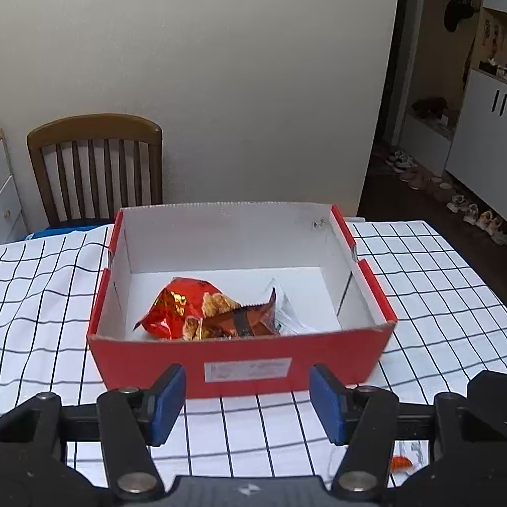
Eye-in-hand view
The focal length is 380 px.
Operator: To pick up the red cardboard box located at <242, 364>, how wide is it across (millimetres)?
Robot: 281mm.
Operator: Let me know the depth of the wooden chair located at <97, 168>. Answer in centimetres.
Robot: 110.7cm.
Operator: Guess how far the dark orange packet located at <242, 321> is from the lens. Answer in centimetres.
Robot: 37.0cm.
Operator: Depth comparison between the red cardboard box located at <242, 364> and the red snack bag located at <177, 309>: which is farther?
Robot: The red snack bag.
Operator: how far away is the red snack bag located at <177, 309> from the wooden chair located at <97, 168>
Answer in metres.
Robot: 0.902m.
